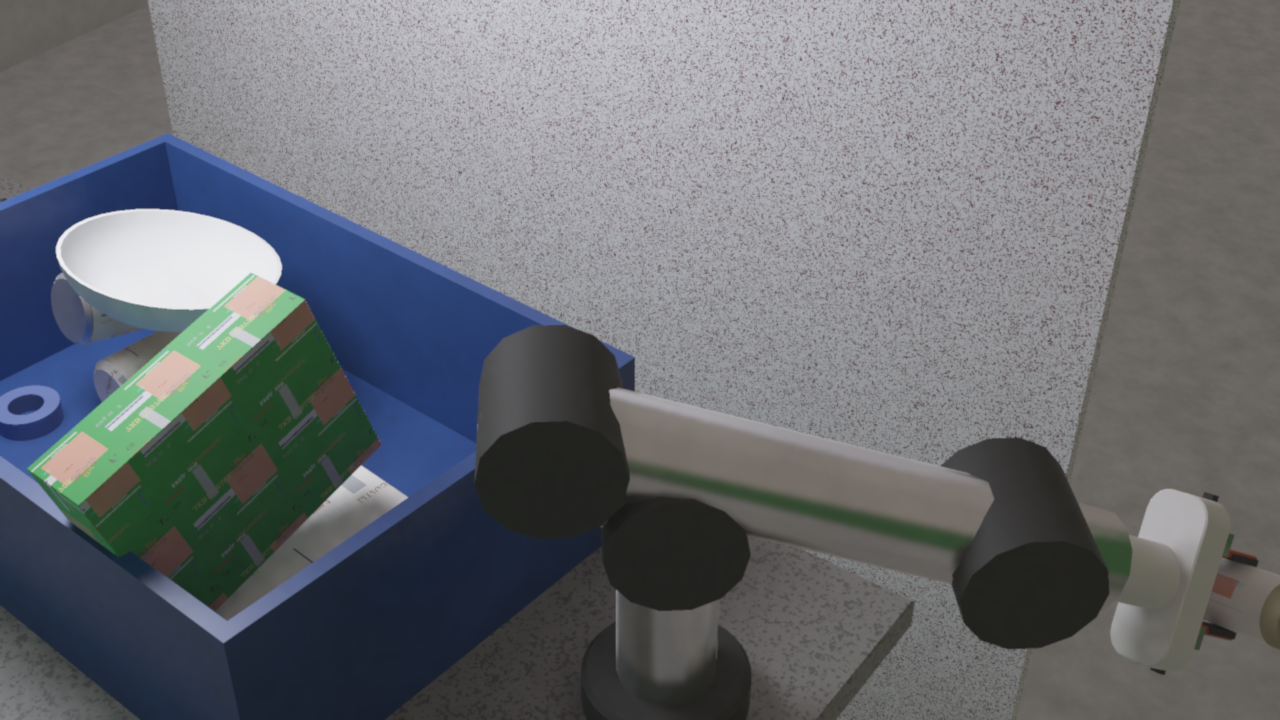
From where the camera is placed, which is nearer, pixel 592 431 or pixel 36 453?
pixel 592 431

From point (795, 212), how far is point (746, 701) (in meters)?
0.579

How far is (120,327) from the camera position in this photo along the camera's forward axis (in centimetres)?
133.6

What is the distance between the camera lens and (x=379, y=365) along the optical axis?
4.595 feet

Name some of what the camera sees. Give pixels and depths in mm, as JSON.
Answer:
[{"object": "bowl", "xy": [160, 264], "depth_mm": 1358}, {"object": "box", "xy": [215, 444], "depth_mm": 1015}]

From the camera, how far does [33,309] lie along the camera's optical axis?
1423mm

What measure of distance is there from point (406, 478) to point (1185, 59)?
361.9cm

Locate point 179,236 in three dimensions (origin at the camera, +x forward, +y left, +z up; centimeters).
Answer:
(137.2, 42.2, 11.3)

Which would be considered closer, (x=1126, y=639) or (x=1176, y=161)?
(x=1126, y=639)

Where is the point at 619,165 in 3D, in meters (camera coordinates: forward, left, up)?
(1.609, 0.022, 0.209)

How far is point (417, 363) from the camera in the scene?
1357mm

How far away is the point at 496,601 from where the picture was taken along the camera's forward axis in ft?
3.781

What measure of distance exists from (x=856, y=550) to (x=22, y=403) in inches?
32.63

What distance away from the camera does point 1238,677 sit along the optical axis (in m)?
2.367

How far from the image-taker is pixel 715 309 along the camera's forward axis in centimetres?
162.5

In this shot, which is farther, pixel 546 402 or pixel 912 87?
pixel 912 87

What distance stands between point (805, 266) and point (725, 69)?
0.215 m

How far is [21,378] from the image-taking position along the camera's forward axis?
4.686ft
